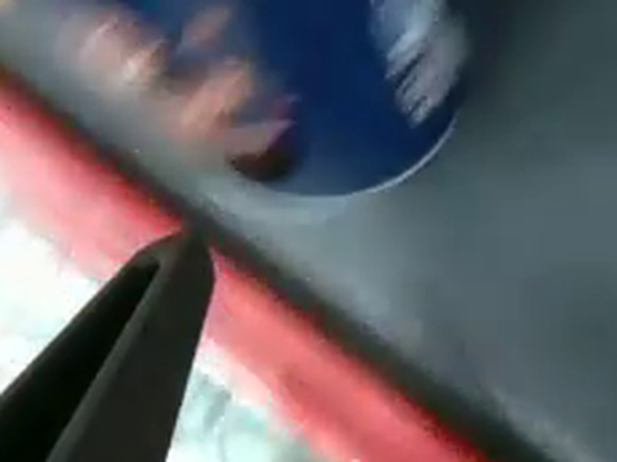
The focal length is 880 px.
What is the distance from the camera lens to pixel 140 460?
0.108 m

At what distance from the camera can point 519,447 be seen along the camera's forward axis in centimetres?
15.8

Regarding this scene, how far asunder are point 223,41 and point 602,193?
0.079m

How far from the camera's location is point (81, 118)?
0.730ft

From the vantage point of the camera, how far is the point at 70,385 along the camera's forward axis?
0.341 feet

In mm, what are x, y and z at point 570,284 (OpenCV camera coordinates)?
(50, 10, 163)

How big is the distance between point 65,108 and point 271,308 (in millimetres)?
76

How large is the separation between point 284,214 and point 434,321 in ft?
0.135

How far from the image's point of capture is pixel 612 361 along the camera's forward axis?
0.155 m

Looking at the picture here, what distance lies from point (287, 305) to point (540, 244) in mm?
54

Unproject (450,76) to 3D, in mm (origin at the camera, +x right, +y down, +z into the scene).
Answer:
(29, -32, 180)

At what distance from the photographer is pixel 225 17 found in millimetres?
135

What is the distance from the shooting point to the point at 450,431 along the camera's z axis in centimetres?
16.6

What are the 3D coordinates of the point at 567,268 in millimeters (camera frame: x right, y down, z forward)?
(50, 7, 164)

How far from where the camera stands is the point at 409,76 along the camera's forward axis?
163 millimetres

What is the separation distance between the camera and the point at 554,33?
18.5cm
